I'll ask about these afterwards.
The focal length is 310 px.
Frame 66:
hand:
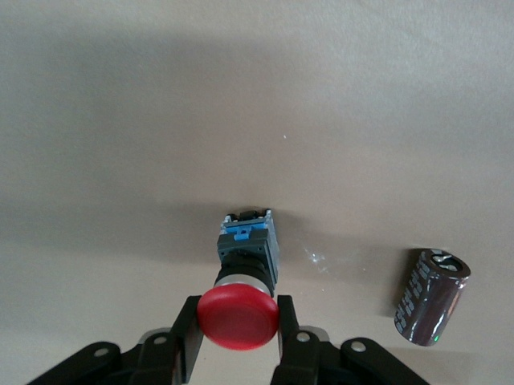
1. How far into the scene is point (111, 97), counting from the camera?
0.173 meters
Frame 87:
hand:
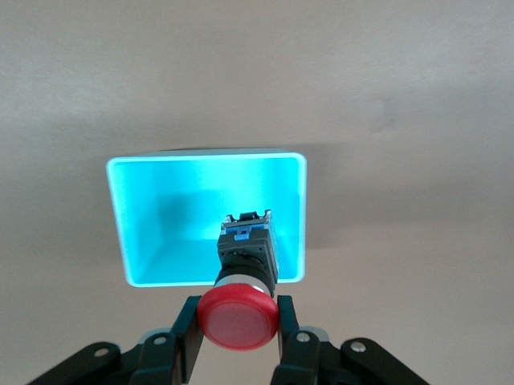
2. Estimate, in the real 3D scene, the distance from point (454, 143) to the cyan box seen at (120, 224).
0.308 meters
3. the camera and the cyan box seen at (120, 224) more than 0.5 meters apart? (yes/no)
No
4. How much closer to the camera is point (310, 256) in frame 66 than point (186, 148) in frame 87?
0.077 meters
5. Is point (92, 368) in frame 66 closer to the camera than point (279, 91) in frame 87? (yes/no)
Yes
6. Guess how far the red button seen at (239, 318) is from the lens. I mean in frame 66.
0.135 meters
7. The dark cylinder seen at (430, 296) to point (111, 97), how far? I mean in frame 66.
0.227 meters
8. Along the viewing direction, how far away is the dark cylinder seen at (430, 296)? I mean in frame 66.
0.197 meters
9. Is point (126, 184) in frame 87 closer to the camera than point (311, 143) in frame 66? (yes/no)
No
